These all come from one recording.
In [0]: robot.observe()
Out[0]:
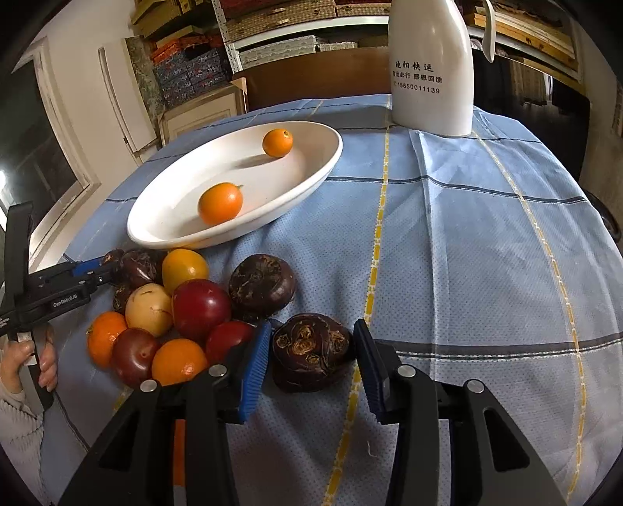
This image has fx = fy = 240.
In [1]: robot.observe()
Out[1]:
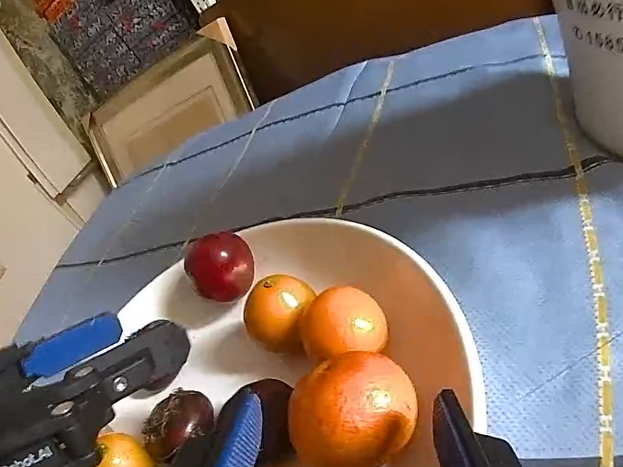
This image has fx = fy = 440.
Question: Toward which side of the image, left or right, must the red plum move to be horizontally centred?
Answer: right

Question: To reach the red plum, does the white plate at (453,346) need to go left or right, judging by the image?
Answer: left

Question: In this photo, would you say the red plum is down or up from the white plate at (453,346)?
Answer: up

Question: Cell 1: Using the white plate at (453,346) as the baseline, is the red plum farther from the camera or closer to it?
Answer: farther

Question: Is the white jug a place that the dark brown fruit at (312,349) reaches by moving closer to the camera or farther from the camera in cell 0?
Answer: farther

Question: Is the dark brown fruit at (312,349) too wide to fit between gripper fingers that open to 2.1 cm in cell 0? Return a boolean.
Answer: True

